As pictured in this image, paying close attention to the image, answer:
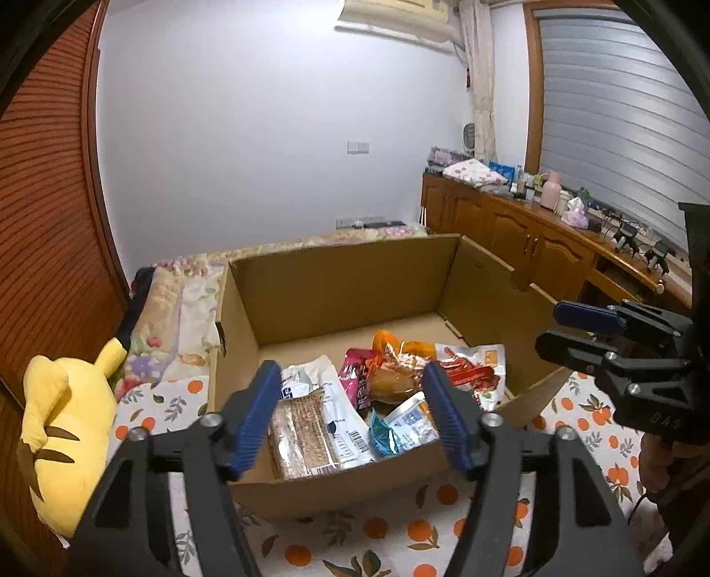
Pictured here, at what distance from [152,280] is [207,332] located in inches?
13.19

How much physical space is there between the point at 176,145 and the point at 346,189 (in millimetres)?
1300

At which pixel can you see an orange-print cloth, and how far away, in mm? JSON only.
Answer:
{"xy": [377, 528], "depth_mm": 158}

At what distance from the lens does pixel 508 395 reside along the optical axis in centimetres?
26.2

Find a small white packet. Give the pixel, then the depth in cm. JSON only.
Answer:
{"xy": [411, 420], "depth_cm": 22.4}

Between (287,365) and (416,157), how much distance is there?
6.966 feet

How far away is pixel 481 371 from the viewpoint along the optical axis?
0.855 ft

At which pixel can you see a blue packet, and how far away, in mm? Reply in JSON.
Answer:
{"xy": [382, 437], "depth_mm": 208}

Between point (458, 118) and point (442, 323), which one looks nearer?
point (442, 323)

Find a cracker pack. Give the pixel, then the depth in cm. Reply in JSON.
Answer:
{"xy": [302, 440], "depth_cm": 18.7}

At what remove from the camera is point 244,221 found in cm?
180.5

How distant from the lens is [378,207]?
211.7 centimetres

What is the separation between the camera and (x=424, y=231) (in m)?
1.444

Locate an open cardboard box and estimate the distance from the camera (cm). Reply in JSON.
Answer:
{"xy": [337, 284], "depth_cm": 32.6}

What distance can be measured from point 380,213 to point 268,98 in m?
1.254

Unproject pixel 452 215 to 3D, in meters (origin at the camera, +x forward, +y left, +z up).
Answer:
(1.853, -0.730, 0.582)

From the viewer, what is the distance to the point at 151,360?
52.3cm

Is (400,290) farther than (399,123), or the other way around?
(399,123)

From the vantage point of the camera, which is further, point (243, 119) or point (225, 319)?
point (243, 119)

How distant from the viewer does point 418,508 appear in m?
0.172

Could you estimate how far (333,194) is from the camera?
193.5 centimetres

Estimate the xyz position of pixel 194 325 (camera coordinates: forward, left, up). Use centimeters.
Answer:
(74.2, 49.5, -9.4)

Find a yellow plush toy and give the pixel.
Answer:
(67, 426)
